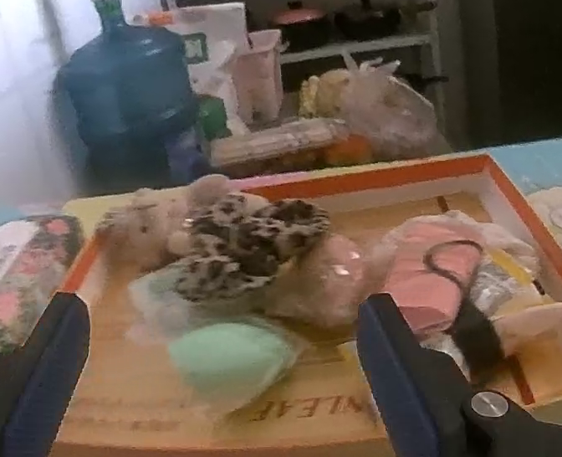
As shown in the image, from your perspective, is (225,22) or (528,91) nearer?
(225,22)

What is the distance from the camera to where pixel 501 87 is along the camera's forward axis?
5.615 feet

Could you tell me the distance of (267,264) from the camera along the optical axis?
262 millimetres

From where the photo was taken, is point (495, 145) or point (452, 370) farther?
point (495, 145)

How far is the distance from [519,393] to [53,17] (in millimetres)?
1066

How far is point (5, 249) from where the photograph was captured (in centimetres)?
30.6

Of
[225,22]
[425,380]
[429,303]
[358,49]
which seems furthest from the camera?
[358,49]

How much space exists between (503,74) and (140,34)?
52.21 inches

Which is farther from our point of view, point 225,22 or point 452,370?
point 225,22

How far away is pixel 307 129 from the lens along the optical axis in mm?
1031

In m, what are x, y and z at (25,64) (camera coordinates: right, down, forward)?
(-0.470, -0.296, 0.836)

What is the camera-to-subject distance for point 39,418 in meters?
0.08

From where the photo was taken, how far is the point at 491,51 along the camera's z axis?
5.556ft

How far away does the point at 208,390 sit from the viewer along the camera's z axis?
0.23m

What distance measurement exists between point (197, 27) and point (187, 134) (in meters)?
0.39

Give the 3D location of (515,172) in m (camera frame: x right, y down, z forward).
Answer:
(0.199, -0.043, 0.403)

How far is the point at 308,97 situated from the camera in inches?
57.88

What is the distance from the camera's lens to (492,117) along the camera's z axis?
72.43 inches

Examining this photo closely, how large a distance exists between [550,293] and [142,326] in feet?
0.80

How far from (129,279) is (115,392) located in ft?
0.37

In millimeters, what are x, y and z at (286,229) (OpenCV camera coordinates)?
(3, 1, 271)

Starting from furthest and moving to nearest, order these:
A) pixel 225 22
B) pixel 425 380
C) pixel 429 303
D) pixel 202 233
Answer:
pixel 225 22, pixel 202 233, pixel 429 303, pixel 425 380

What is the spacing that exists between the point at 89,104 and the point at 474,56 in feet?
5.06
